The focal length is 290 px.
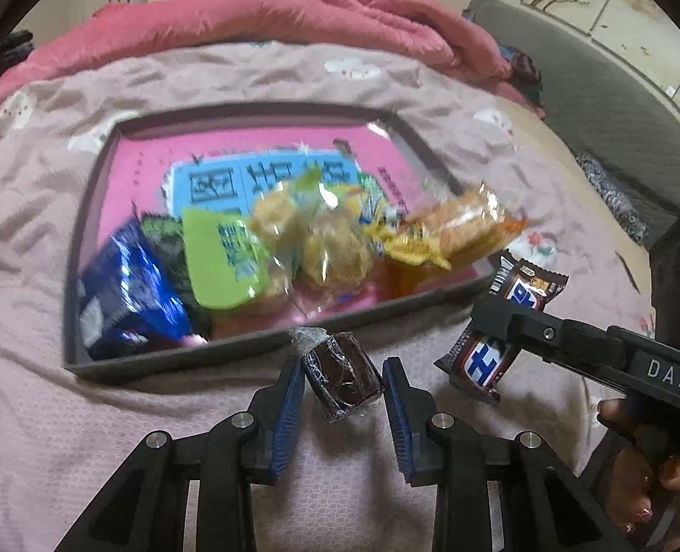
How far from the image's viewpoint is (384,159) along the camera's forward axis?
28.1 cm

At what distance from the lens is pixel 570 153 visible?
2.895 feet

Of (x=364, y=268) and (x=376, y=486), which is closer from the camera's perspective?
(x=376, y=486)

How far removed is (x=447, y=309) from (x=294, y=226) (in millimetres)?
125

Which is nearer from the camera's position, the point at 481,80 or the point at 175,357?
the point at 175,357

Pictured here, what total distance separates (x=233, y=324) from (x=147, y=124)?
8.49 inches

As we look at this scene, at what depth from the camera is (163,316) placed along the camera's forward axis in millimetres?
109

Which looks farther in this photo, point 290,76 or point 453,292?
point 290,76

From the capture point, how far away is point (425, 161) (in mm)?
279

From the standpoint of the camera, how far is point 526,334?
10.7 centimetres

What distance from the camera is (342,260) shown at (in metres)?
0.17

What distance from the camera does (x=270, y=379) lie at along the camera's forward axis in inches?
5.78

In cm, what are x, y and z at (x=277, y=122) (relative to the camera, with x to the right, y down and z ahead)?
(-6.4, -15.6, 26.5)

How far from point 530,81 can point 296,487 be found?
1630 millimetres

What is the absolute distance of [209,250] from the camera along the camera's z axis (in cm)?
13.7

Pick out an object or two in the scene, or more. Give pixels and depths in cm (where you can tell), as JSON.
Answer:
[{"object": "rolled pink duvet", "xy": [257, 16]}, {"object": "orange-ended biscuit pack", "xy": [462, 230], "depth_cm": 17.9}, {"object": "green packet", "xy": [219, 258], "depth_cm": 13.5}, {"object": "dark-rimmed tray", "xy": [181, 356], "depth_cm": 11.5}, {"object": "blue packet", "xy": [124, 292], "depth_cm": 10.3}, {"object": "pink patterned bedspread", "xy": [29, 420]}]

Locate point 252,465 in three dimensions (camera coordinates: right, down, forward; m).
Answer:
(-0.023, 0.048, 0.062)
